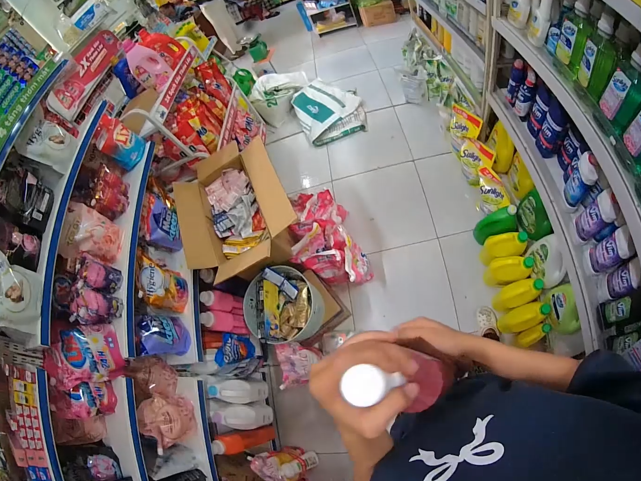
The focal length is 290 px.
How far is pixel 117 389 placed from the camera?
2.184ft

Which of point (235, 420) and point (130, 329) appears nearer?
point (130, 329)

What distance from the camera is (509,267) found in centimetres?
97.7

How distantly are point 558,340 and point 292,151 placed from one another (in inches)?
73.29

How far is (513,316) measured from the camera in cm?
96.4

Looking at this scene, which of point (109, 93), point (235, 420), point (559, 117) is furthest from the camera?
point (109, 93)

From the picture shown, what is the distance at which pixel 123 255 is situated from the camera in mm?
844

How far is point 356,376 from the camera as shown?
0.616 ft

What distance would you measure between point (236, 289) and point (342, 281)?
1.658 ft

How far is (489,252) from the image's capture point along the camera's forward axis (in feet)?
3.758

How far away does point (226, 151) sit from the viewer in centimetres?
120.2

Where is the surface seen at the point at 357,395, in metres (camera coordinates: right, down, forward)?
(0.025, 0.110, 0.184)

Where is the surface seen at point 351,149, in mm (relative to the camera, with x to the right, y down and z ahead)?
(186, -561, 1713)

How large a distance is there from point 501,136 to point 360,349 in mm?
1347

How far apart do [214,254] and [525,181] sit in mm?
1387

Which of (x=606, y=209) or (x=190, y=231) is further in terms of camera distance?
(x=190, y=231)

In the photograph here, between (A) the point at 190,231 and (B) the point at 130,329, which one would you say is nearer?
(B) the point at 130,329

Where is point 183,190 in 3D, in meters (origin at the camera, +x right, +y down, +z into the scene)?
(-0.597, -0.221, 1.145)

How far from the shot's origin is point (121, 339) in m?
0.735

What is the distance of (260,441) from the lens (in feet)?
3.625

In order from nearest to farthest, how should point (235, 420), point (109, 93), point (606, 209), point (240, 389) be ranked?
point (606, 209) → point (235, 420) → point (240, 389) → point (109, 93)

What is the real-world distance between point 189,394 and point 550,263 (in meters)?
1.543

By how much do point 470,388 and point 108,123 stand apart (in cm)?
137.9
